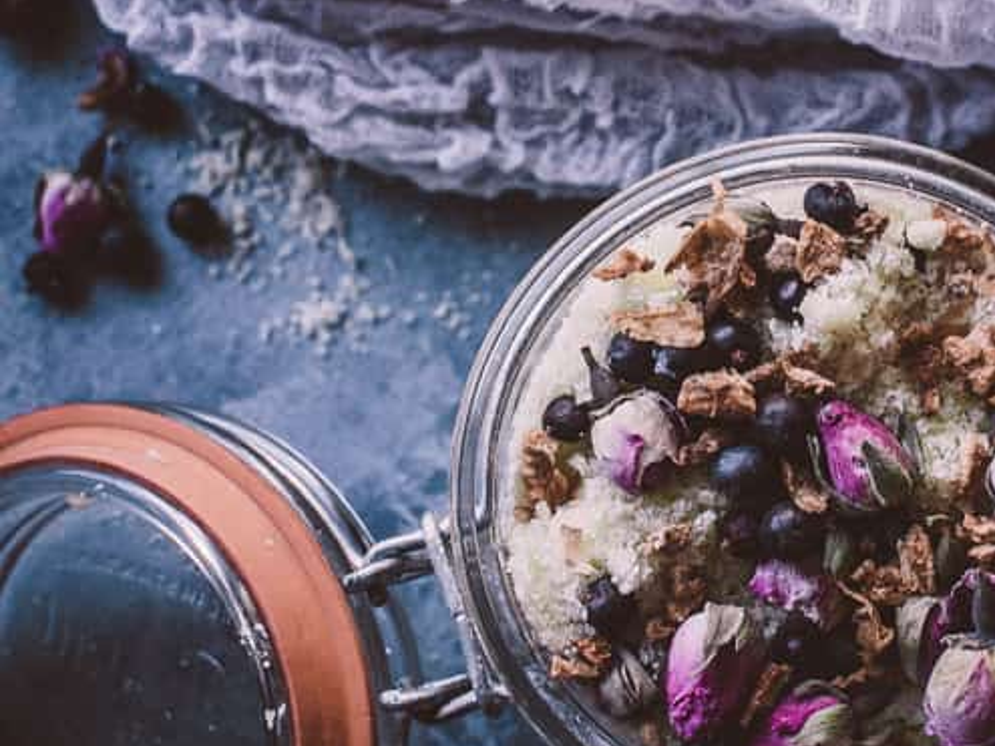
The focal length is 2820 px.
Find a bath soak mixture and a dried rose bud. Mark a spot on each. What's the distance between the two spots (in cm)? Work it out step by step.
Bath soak mixture: at (817, 495), depth ≈ 38.2 cm
Dried rose bud: at (710, 668), depth ≈ 37.6 cm
Difference across the image ≈ 2.7 cm
Depth difference = 38.2 - 37.6 = 0.6 cm
Straight-line distance = √(difference across the image² + depth difference²) = √(2.7² + 0.6²) = 2.8 cm
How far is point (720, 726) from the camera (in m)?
0.38
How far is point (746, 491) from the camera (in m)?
0.38
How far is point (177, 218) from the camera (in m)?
0.46
